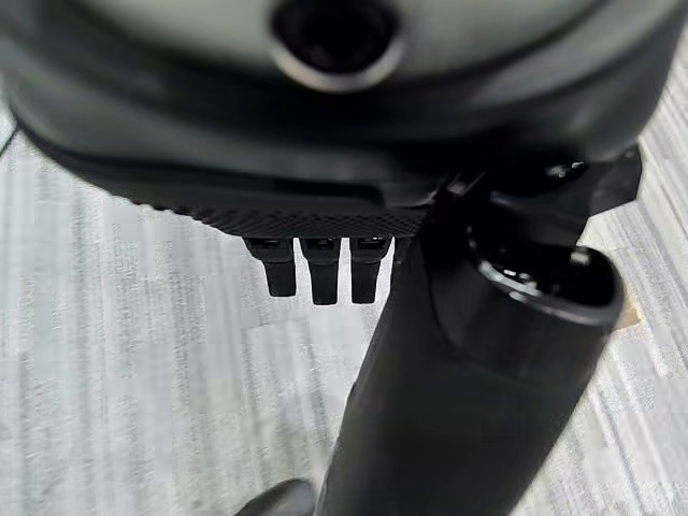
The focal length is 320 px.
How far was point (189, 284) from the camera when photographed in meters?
0.633

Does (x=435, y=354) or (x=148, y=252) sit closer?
(x=435, y=354)

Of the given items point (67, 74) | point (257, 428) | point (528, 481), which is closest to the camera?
point (67, 74)

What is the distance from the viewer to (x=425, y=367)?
62 mm

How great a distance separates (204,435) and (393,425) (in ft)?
1.999

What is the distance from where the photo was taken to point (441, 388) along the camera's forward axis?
62mm

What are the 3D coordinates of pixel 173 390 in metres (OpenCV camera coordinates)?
(-0.328, 0.212, 0.575)

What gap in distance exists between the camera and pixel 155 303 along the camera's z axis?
61.9 cm

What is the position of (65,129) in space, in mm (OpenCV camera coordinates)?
(-50, -24, 55)

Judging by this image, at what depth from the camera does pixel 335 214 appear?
71 millimetres

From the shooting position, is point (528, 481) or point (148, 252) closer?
point (528, 481)

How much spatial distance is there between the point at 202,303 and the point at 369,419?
0.625m

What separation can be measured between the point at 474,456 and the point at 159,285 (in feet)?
2.283

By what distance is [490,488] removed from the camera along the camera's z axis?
69 mm

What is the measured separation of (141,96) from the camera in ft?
0.172

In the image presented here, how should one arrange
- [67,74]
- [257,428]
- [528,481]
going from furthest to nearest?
[257,428] → [528,481] → [67,74]

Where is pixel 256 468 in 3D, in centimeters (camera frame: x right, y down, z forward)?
(-17.2, 33.0, 54.5)

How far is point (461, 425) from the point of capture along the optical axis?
6.4cm

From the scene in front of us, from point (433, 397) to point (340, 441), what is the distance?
0.048 meters

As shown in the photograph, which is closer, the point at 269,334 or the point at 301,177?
the point at 301,177

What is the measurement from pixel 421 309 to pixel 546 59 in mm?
43

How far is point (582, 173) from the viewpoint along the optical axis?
55mm
